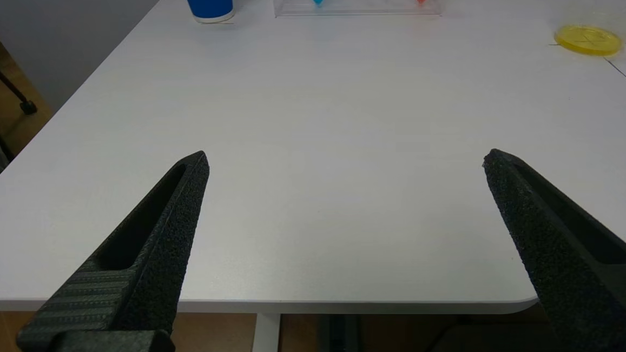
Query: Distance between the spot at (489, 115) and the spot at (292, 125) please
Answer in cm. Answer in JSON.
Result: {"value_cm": 20.3}
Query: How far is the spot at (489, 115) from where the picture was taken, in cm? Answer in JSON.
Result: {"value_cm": 35.4}
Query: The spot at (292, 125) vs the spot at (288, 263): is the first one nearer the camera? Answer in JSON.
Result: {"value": false}
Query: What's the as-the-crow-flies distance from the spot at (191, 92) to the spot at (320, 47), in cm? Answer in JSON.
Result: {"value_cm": 17.0}
